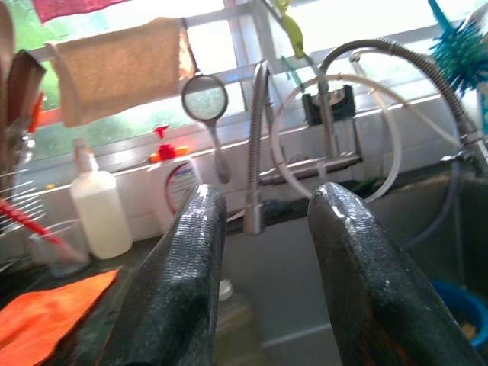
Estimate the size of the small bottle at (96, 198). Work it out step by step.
Actual size ≈ 19.8 cm
Edge pixels: (79, 139), (113, 257)
Size in pixels = √((113 - 79)² + (257 - 139)²) = 123 px
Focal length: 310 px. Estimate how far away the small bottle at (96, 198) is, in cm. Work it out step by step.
Depth = focal length × actual size / size in pixels = 310 × 19.8 / 123 = 49.9 cm
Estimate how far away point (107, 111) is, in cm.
51.1
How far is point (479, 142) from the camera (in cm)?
36.0
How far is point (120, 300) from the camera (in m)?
0.365
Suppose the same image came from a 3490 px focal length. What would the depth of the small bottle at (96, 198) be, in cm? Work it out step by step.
Depth = focal length × actual size / size in pixels = 3490 × 19.8 / 123 = 561.8 cm
